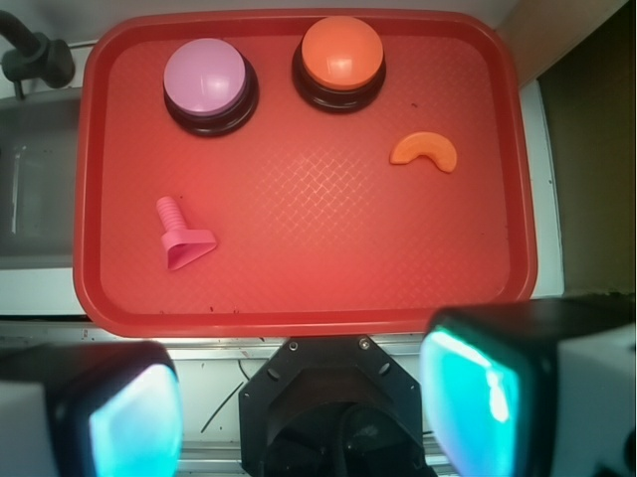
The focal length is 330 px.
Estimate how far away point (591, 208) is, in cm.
27.1
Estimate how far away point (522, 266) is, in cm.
28.6
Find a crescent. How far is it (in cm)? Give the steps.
Location: (425, 151)
Opposite edges: (395, 145), (457, 155)
Apparent size = sqrt((457 - 395)^2 + (155 - 145)^2) = 63 px
Real size ≈ 5.9 cm
Distance = focal length * real size / apparent size = 330 * 5.9 / 63 = 30.9 cm
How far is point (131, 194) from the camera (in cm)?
29.7
